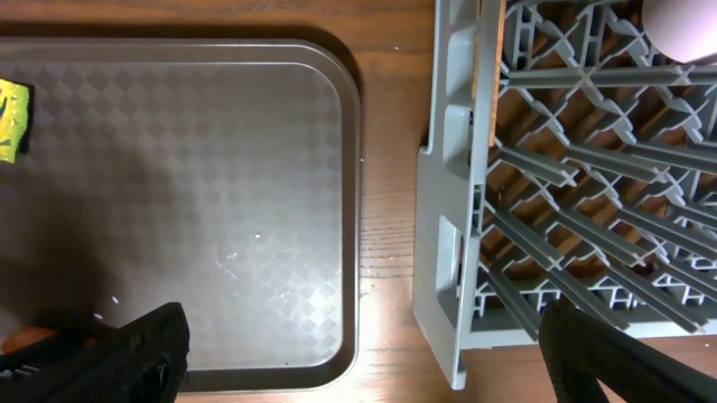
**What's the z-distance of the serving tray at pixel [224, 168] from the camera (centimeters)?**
About 28.4 cm from the camera.

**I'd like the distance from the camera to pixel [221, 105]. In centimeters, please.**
It's 26.9 cm away.

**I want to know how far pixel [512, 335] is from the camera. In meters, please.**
Maybe 0.307 m.

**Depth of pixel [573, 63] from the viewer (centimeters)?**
25.2 cm, roughly.

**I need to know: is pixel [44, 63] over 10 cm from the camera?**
yes

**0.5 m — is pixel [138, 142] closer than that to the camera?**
yes

